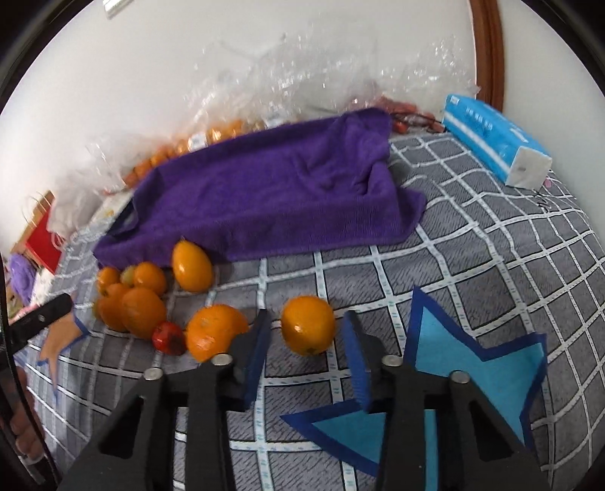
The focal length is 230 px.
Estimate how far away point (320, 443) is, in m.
0.09
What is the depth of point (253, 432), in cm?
9.6
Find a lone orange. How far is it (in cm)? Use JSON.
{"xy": [308, 325], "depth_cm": 11.2}
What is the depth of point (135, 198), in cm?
25.9
